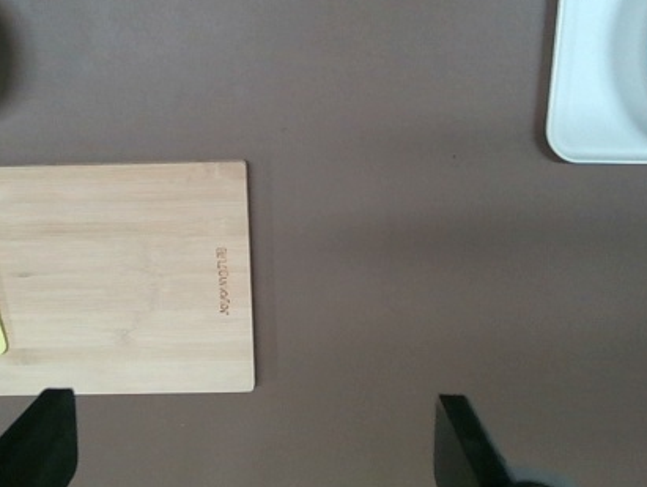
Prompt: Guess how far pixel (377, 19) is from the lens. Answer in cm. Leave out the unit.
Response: 55.4

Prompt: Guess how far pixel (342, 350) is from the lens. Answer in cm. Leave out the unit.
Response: 64.5

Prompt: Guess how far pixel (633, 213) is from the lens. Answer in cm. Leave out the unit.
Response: 62.0

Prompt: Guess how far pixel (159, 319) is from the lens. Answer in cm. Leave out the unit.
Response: 61.4

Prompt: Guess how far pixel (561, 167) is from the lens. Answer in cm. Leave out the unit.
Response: 60.4

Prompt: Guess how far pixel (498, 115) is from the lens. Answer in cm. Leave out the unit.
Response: 58.6

